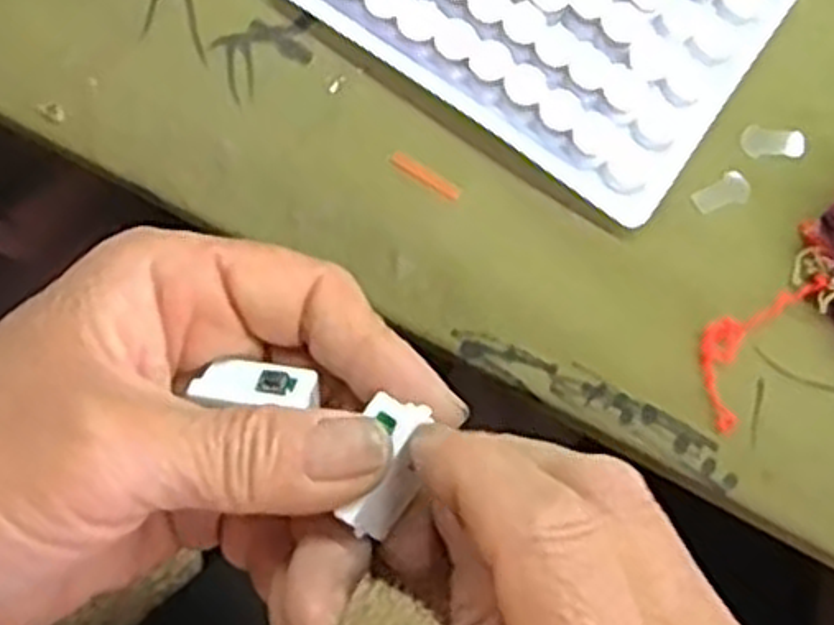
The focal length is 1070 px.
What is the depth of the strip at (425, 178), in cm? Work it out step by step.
Endpoints: (390, 156), (459, 198)
True span ≈ 2.3 cm
Apparent span = √((459 − 390)² + (198 − 156)²) = 81 px
Distance = focal length × true span / apparent span = 1070 × 2.3 / 81 = 30.4 cm
